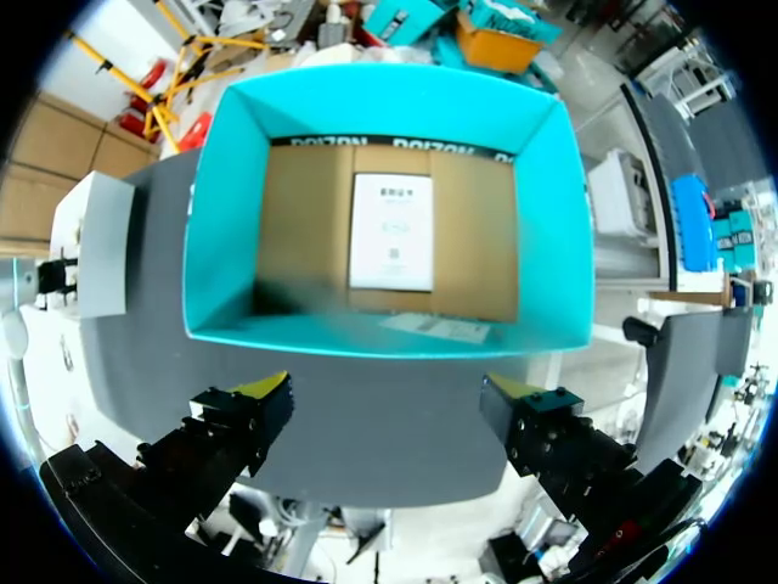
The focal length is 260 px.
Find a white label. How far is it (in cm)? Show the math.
Position in the image: (393, 203)
Edge pixels: (352, 230), (433, 234)
Apparent span = √((433 - 352)² + (234 - 230)²) = 81 px
Actual span ≈ 11.2 cm
Distance from the camera = focal length × actual span / apparent span = 260 × 11.2 / 81 = 36.0 cm
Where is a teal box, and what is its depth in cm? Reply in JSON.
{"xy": [265, 108], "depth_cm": 24.9}
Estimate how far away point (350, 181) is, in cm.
34.5
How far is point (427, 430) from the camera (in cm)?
35.4
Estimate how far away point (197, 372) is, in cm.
34.7
